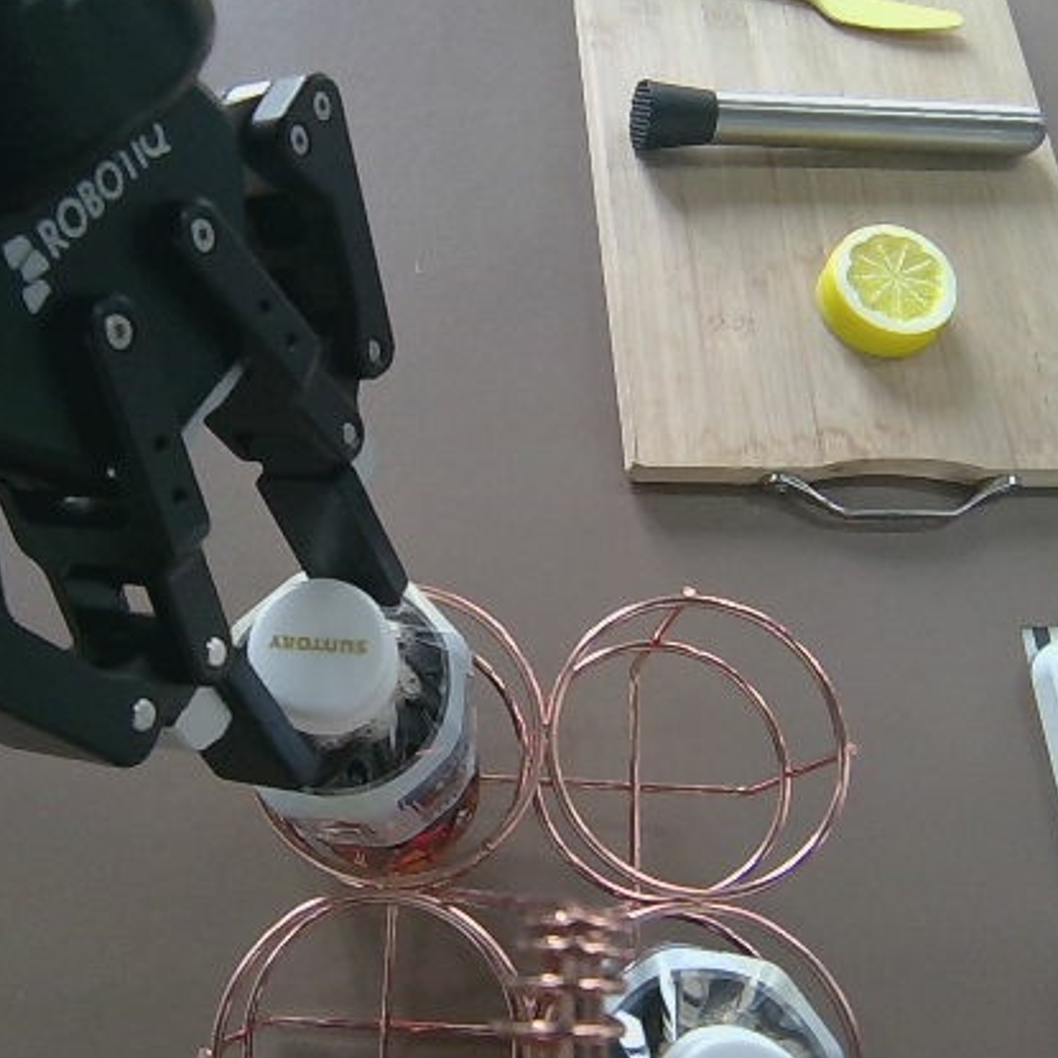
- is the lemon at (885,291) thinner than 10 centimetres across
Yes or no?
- yes
